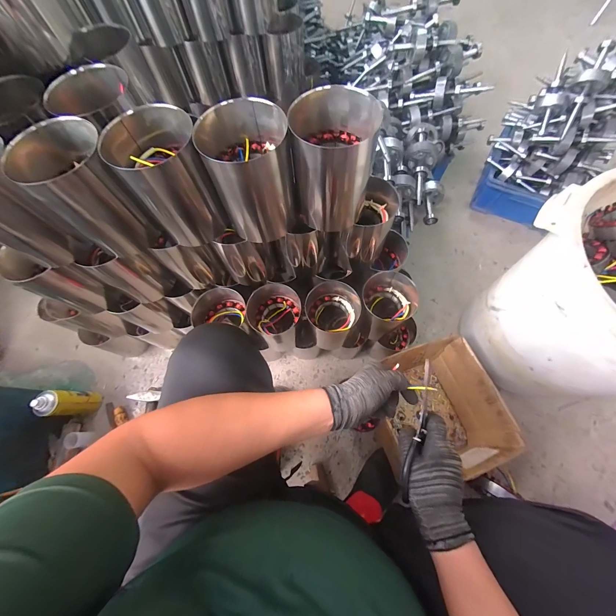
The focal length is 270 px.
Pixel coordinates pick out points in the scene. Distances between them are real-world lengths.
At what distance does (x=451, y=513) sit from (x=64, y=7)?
919mm

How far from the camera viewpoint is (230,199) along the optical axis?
40.9 centimetres

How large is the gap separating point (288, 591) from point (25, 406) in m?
0.771

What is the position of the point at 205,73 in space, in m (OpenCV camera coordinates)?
(-0.313, -0.712, 0.818)

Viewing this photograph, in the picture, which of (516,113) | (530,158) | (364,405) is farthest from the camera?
(516,113)

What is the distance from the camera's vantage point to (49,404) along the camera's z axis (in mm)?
682

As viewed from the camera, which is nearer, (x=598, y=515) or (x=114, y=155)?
(x=114, y=155)

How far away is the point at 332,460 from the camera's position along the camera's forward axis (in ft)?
2.467

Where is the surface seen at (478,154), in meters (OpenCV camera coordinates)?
(0.736, -0.662, 1.159)

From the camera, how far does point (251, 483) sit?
396mm

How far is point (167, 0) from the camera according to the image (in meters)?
0.670

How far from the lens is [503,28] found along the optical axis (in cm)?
142.1

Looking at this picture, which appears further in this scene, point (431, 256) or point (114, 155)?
point (431, 256)

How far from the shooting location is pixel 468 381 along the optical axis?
0.717m

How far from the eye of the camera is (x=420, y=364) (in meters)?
0.791

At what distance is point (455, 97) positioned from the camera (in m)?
0.803

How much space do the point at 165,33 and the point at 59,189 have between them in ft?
2.189

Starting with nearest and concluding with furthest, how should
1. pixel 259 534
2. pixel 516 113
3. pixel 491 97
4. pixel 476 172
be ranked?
pixel 259 534
pixel 516 113
pixel 476 172
pixel 491 97

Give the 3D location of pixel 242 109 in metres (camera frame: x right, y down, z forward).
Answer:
(-0.092, -0.279, 0.379)

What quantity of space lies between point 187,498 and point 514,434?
2.316 feet

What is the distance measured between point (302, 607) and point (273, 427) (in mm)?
159

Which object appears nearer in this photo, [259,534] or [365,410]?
[259,534]

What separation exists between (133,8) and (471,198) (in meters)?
1.193
